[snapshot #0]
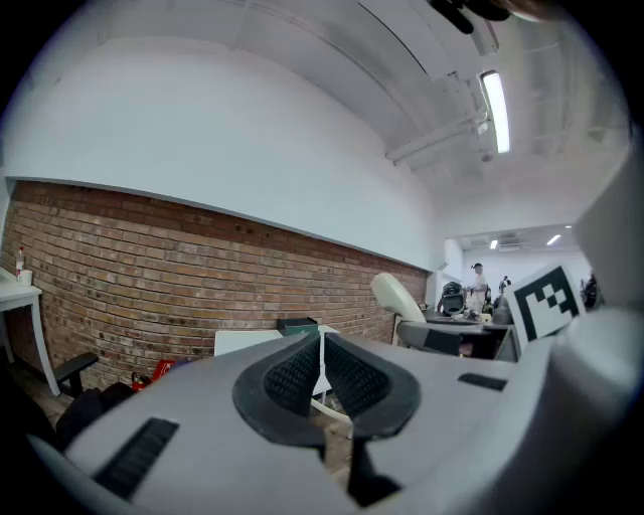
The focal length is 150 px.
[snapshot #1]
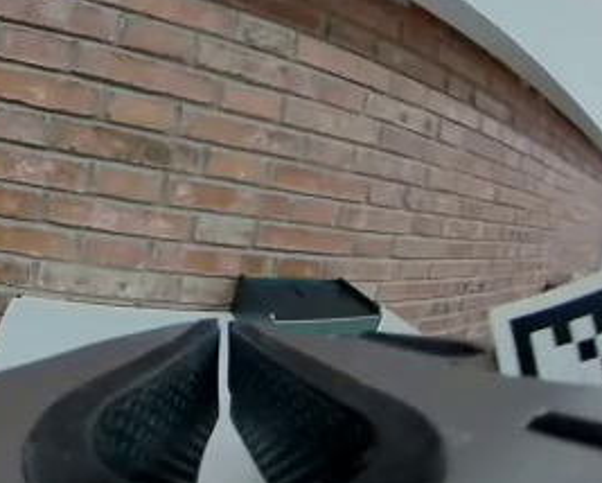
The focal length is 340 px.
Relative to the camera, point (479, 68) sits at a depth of 0.829 m.
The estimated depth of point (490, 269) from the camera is 1.181 m.
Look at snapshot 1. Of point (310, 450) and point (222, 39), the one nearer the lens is point (310, 450).
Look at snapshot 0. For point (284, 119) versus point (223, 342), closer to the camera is point (223, 342).
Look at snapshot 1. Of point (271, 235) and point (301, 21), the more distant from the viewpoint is point (271, 235).
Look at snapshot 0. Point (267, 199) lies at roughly 0.843 m from the camera.
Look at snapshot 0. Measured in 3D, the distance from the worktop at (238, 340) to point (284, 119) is 1.518 m.
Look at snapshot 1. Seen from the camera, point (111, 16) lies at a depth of 0.376 m.
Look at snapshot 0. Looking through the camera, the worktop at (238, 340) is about 0.713 m away.
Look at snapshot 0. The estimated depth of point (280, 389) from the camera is 0.062 m.
